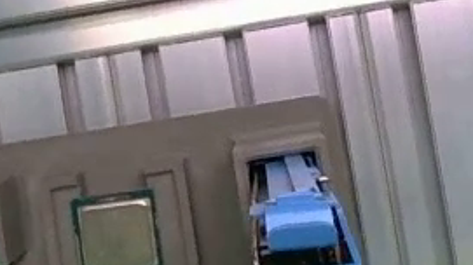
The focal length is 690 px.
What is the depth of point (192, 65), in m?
0.321
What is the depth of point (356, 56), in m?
0.322
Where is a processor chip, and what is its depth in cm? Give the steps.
Pixel: (117, 237)
Edges: (79, 241), (156, 231)
Size in pixels = sqrt((156 - 79)^2 + (241 - 231)^2) = 78 px
Real size ≈ 3.3 cm
Distance from the camera = focal length * real size / size in pixels = 690 * 3.3 / 78 = 29.2 cm
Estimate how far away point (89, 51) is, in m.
0.322
